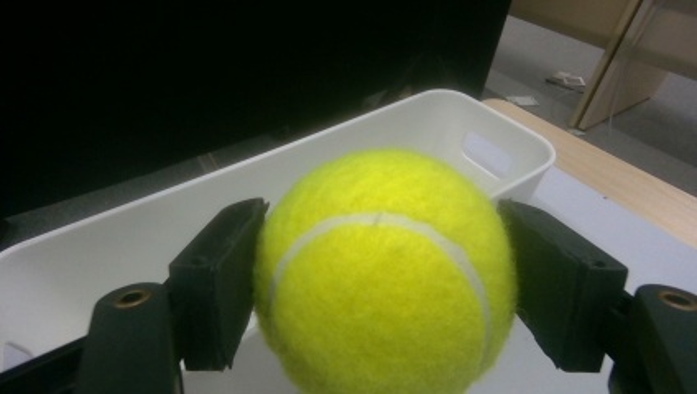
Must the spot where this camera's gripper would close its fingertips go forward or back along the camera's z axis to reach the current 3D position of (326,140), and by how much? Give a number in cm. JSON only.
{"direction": "forward", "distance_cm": 10.8}

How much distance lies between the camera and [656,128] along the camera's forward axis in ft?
5.050

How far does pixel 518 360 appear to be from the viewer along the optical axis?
210mm

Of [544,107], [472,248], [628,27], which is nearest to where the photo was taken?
[472,248]

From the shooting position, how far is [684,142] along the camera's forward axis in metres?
1.482

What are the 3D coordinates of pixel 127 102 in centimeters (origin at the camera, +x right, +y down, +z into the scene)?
(-61.7, -26.4, 99.4)

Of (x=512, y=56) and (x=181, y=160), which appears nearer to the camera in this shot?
(x=181, y=160)

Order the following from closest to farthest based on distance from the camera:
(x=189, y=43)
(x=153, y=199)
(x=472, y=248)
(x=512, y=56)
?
(x=472, y=248) < (x=153, y=199) < (x=189, y=43) < (x=512, y=56)

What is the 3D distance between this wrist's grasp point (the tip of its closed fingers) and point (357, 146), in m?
0.131

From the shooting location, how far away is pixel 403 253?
0.197 feet

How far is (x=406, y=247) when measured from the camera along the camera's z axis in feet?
0.197

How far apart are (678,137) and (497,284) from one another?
6.580ft

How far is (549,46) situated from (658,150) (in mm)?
1024

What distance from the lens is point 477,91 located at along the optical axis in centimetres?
134.1

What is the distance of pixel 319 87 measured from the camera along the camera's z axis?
4.314 feet

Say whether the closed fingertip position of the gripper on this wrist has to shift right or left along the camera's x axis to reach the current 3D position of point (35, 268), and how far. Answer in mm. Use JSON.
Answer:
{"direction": "left", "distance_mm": 154}

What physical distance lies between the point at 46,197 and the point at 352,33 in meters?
1.079

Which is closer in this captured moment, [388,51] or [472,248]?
[472,248]

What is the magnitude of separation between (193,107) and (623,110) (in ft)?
6.043

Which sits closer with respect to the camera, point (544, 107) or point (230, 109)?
point (230, 109)

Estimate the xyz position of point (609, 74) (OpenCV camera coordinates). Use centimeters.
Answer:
(100.1, -46.8, 135.9)

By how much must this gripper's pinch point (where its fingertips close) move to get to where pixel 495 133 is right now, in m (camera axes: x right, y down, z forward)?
(0.089, -0.048, 0.123)

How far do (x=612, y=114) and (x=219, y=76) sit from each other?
164.8 centimetres

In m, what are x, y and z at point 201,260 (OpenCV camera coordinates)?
(-0.024, 0.010, 0.058)

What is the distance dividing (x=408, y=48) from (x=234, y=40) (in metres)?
0.652

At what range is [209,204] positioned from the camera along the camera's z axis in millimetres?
197

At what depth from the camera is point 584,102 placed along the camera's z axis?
1464 millimetres
